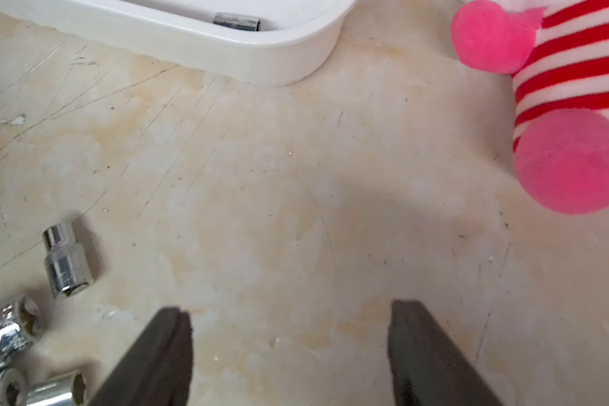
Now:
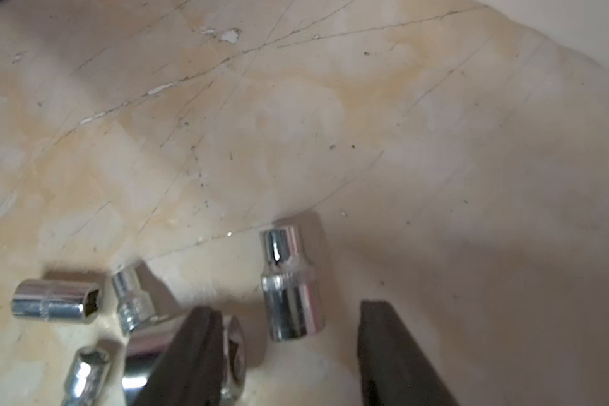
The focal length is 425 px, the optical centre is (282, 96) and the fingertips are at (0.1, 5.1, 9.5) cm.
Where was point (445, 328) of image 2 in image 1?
[174, 257]
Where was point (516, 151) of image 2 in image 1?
[206, 141]
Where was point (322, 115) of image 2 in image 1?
[86, 154]
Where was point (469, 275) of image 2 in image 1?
[185, 221]
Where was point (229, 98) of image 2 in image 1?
[20, 160]
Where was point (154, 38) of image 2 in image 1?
out of view
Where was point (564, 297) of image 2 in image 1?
[240, 214]
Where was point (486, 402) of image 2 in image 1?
[202, 292]
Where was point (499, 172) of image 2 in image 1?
[198, 155]
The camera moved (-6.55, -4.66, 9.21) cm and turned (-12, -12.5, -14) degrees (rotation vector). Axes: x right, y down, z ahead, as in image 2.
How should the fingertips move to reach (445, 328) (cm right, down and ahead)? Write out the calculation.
Same point in image 1: (174, 257)
Lens distortion: small
Corrected for the turn = (174, 257) rotated by (12, 12.5, 14) degrees = (249, 141)
Shift in x = 249 - 445 = -196 px
Pixels from centre = 249 - 282 = -33 px
Depth = (focal length * move right - pixels from centre * move ahead) / shift = (425 * (-6.55) - (-33) * 9.21) / (-196) = (-2783.75 - (-303.93)) / (-196) = -2479.82 / (-196) = 12.7 cm
Right of the camera: about 4.9 cm
Down from the camera: about 6.5 cm
From the fingertips = (right, down, depth) - fingertips = (4.9, 6.5, 12.7) - (0.1, 5.1, 9.5) = (4.8, 1.4, 3.2) cm
Would the fingertips close on that exact spot? no
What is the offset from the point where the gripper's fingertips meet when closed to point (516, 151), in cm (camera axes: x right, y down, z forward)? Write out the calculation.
Same point in image 1: (206, 141)
Lens distortion: small
Corrected for the turn = (206, 141) rotated by (12, 12.5, 14) degrees = (301, 44)
Shift in x = 301 - 516 = -215 px
Pixels from centre = 301 - 282 = 19 px
Depth = (focal length * move right - pixels from centre * move ahead) / shift = (425 * (-6.55) - 19 * 9.21) / (-215) = (-2783.75 - 174.99) / (-215) = -2958.74 / (-215) = 13.8 cm
Right of the camera = (x - centre x) * depth / focal length = (516 - 282) * 13.8 / 425 = 7.6 cm
Down from the camera = (y - centre y) * depth / focal length = (151 - 96) * 13.8 / 425 = 1.8 cm
From the fingertips = (right, down, depth) - fingertips = (7.6, 1.8, 13.8) - (0.1, 5.1, 9.5) = (7.5, -3.3, 4.3) cm
Would the fingertips close on that exact spot? no
